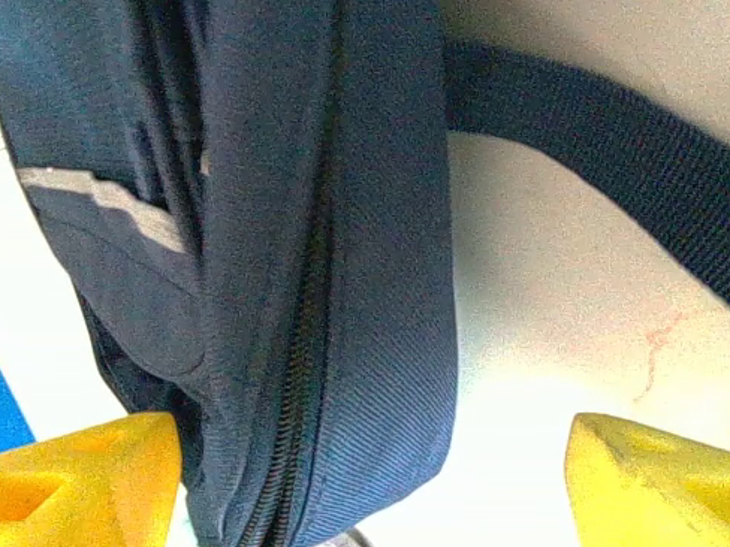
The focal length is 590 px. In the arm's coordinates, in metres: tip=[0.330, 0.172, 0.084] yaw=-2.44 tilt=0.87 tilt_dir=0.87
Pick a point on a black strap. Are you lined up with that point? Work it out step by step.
Black strap: at (638, 174)
Spot straight below the gripper: (606, 274)
Offset right in the image ≈ 0.001 m
Offset up in the image ≈ 0.026 m
Image right, in the arm's axes = (cos(yaw), sin(yaw)) = (cos(-2.44), sin(-2.44)) = (-0.764, -0.645)
Image up, in the arm's axes = (-sin(yaw), cos(yaw)) = (0.645, -0.764)
Move = offset right × image right + offset up × image up = 0.001 × (-0.764, -0.645) + 0.026 × (0.645, -0.764) = (0.016, -0.021) m
New position = tip + move = (0.330, 0.172) + (0.016, -0.021) = (0.346, 0.151) m
Distance to move = √(0.016² + (-0.021)²) = 0.026 m
Lined up (within 0.02 m)? 0.026 ≥ 0.02, so no
